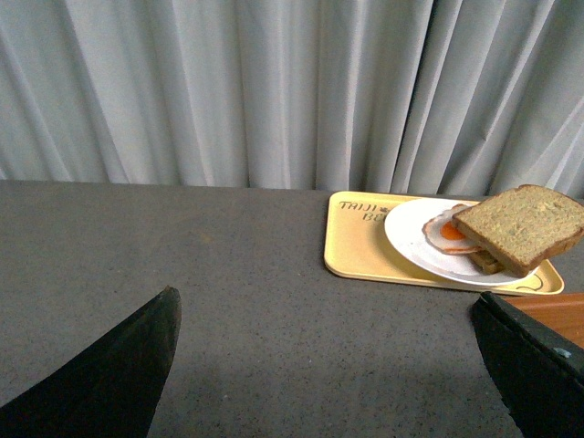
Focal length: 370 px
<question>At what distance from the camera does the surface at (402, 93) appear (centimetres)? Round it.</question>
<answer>57</answer>
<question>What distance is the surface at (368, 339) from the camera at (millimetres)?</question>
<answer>389</answer>
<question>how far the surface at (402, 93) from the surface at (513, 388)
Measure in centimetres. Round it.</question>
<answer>56</answer>
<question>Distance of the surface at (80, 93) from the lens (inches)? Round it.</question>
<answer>24</answer>
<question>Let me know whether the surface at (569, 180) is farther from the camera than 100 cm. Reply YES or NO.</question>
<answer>NO</answer>
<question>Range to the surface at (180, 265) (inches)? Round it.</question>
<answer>20</answer>
